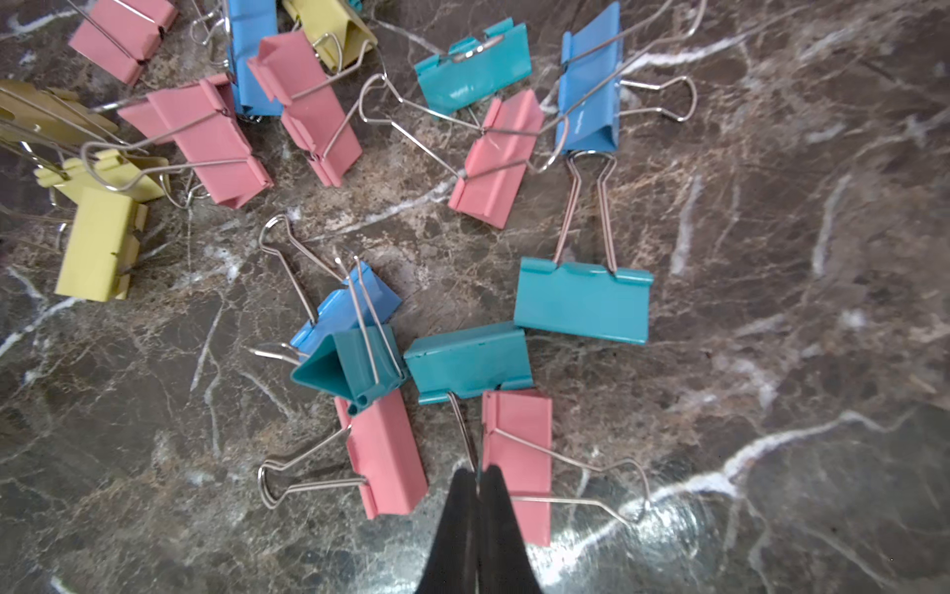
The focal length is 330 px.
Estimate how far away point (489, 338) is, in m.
0.135
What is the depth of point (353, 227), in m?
0.168
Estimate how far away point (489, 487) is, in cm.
8.3
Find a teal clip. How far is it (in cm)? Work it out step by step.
Position in the image: (468, 362)
Endpoints: (410, 374), (527, 352)
Apparent span = √((527 - 410)² + (374 - 352)²) = 119 px
Physical span ≈ 5.0 cm
Depth = focal length · physical span / apparent span = 330 · 5.0 / 119 = 13.9 cm
